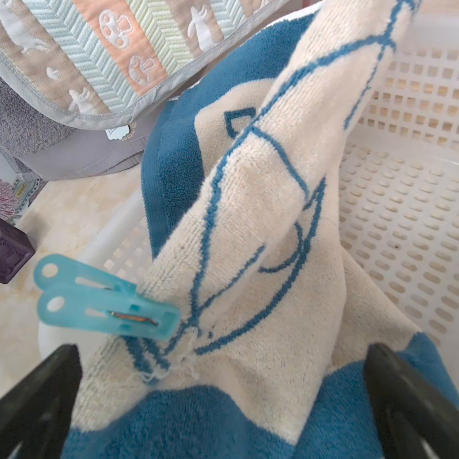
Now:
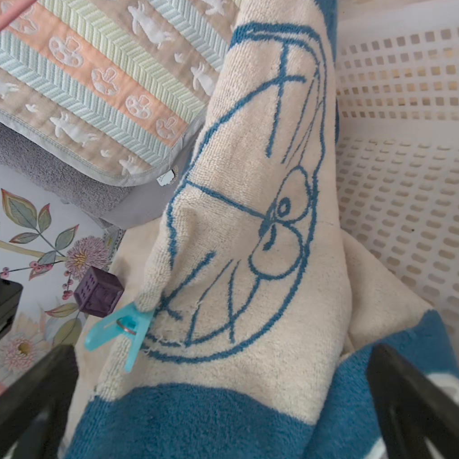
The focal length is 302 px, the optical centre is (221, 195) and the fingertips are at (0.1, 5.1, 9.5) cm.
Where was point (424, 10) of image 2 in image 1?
out of view
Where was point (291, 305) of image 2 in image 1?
[281, 303]
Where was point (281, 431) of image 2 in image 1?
[259, 449]
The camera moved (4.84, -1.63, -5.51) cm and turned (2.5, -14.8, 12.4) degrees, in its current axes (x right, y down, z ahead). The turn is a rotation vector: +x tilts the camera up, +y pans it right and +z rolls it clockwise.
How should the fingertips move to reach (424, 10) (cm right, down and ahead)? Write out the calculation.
Same point in image 1: out of view, so can't triangulate
Depth by eye ≈ 21.8 cm
Right of the camera ≈ 14.8 cm
Down from the camera ≈ -12.5 cm
Offset = (right, down, depth) - fingertips = (14.8, -12.5, 21.8) - (0.1, 5.1, 9.5) = (14.7, -17.6, 12.3) cm
Is that point where the fingertips would close? no
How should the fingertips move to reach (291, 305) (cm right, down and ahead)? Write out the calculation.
Same point in image 1: (281, 303)
Lens distortion: small
With the camera's turn undone = (281, 303) rotated by (-2.5, 14.8, -12.4) degrees = (397, 304)
Parallax in x = 397 - 291 = 106 px
Pixels from centre = 397 - 221 = 176 px
Depth = (focal length × move right - pixels from centre × move ahead) / parallax = (302 × 4.84 - 176 × (-5.51)) / 106 = (1461.68 - (-969.76)) / 106 = 2431.44 / 106 = 22.9 cm
Right of the camera ≈ 5.3 cm
Down from the camera ≈ 7.8 cm
Offset = (right, down, depth) - fingertips = (5.3, 7.8, 22.9) - (0.1, 5.1, 9.5) = (5.2, 2.7, 13.4) cm
Is that point where the fingertips would close? no
